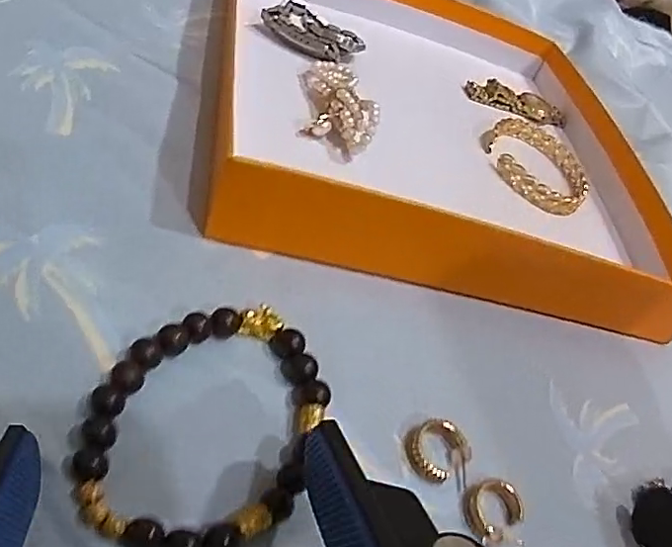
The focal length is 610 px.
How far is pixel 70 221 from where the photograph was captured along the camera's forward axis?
15.7 cm

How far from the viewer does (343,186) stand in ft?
0.54

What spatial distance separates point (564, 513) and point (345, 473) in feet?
0.31

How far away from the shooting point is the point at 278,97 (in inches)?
9.45

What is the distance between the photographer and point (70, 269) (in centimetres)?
14.7

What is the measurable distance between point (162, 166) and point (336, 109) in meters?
0.08

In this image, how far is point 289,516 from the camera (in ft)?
0.42

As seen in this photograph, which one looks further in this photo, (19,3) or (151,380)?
(19,3)

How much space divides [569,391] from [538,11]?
313 millimetres

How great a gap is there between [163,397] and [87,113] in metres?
0.11

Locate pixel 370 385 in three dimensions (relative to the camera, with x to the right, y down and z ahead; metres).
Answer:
(0.010, 0.030, 0.162)

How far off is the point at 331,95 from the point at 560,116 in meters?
0.16

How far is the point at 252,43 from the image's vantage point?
264 mm

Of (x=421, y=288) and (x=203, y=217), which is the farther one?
(x=421, y=288)

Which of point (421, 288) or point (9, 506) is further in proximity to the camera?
point (421, 288)

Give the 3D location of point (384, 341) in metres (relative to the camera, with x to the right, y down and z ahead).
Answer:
(0.014, 0.019, 0.174)

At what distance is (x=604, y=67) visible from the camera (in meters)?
0.39

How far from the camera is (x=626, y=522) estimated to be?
16.7 centimetres

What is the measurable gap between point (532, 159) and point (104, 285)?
22.3 cm

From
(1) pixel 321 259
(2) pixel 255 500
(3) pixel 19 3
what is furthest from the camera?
(3) pixel 19 3

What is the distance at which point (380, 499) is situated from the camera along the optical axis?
0.10 m

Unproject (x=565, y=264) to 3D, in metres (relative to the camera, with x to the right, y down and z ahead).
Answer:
(0.078, -0.003, 0.194)

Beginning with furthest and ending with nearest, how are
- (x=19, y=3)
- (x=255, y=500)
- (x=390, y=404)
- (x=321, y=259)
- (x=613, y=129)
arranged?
(x=613, y=129)
(x=19, y=3)
(x=321, y=259)
(x=390, y=404)
(x=255, y=500)
